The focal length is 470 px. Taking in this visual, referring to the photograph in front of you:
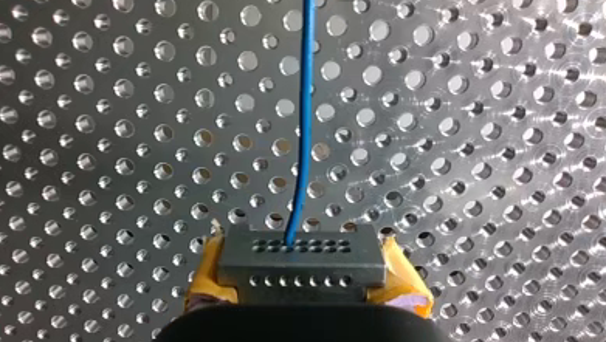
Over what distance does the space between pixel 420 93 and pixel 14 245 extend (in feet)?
0.764

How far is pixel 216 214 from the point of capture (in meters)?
0.247

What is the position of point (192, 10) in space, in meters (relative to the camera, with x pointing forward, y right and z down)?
(0.220, -0.051, -0.075)

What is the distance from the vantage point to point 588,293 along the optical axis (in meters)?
0.252

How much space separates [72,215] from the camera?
0.831ft

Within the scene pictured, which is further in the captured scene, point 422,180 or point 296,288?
point 422,180

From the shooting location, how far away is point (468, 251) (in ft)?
0.814

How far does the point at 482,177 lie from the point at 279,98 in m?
0.110

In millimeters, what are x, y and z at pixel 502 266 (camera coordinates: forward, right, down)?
(249, 106, 51)

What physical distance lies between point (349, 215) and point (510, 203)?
82 mm

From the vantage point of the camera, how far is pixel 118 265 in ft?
0.847

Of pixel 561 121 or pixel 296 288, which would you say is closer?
pixel 296 288

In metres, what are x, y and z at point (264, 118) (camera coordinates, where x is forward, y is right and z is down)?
(0.232, -0.019, -0.026)

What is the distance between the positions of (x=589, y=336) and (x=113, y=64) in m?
0.291

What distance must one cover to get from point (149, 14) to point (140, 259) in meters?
0.129

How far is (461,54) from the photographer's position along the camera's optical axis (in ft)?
0.725

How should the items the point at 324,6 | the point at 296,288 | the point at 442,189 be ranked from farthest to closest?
the point at 442,189 → the point at 324,6 → the point at 296,288

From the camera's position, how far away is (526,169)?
23.8 cm

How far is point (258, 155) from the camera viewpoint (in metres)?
0.238

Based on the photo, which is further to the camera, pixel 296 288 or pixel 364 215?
pixel 364 215

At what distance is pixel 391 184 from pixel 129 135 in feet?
0.446

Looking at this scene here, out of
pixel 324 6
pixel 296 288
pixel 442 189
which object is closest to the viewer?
pixel 296 288

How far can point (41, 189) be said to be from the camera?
24.8 cm
